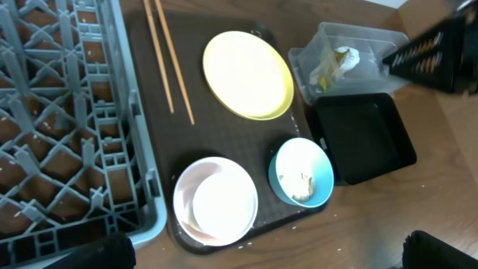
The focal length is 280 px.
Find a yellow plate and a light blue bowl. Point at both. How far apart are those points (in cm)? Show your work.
Yellow plate: pixel (248, 76), depth ≈ 53.2 cm
Light blue bowl: pixel (300, 154), depth ≈ 51.1 cm
Difference in the image plane ≈ 17.4 cm
Depth difference = 53.2 - 51.1 = 2.1 cm
Distance = sqrt(difference in the image plane^2 + depth difference^2) = sqrt(17.4^2 + 2.1^2) = 17.5 cm
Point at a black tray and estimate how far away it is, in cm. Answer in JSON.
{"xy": [237, 138], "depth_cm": 48.0}
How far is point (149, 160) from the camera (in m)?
0.304
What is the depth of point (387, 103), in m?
0.706
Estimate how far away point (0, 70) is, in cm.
32.9
